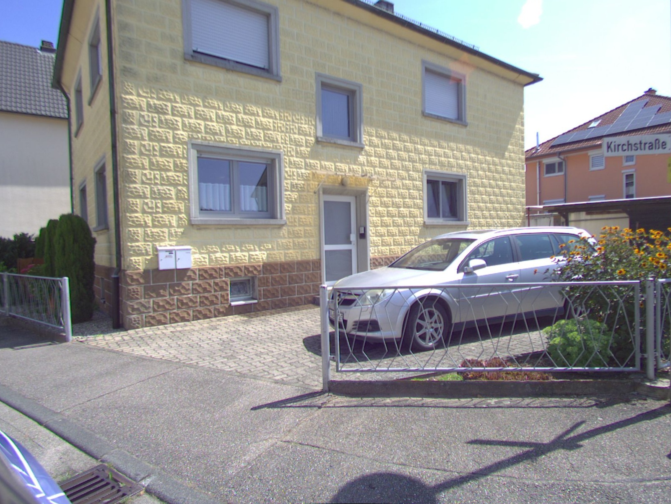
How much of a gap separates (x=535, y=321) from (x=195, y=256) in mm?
5862

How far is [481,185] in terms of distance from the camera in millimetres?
12663

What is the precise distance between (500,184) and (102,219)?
11.3m

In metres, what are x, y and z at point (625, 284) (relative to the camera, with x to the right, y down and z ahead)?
(3.01, 0.33, 4.22)

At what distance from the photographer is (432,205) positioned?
1163 centimetres

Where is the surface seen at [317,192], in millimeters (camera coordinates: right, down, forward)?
(-384, -1248, 9143)

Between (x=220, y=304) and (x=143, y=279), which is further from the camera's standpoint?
(x=220, y=304)

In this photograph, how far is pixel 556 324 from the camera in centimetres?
614

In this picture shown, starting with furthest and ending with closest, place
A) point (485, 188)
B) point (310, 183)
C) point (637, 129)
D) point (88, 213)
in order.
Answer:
point (485, 188) → point (88, 213) → point (310, 183) → point (637, 129)

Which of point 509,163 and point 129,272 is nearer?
point 129,272

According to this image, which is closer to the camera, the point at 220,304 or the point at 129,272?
the point at 129,272

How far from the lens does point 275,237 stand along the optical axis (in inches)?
337

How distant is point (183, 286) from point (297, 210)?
2.72 metres

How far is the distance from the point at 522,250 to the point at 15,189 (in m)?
18.6

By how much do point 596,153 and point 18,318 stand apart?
30.0 m

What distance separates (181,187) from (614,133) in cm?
655

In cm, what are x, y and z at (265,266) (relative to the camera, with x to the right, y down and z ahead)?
(-139, 28, 840)

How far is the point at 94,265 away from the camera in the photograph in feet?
27.1

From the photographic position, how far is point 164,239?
24.2 ft

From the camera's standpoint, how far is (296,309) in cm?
865

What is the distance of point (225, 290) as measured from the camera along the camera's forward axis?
798cm

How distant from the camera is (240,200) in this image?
8.41 meters

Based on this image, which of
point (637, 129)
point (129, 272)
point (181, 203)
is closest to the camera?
point (637, 129)
